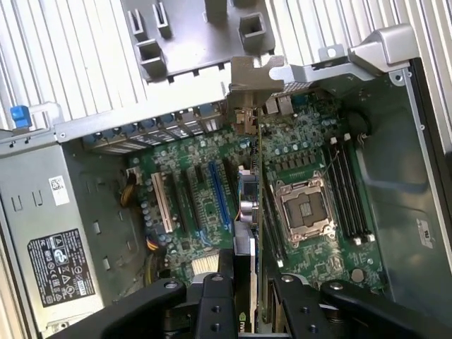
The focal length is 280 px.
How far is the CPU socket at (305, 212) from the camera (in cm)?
40.5
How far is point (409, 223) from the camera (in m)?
0.320
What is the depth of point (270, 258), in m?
0.142
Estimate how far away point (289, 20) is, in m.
0.420
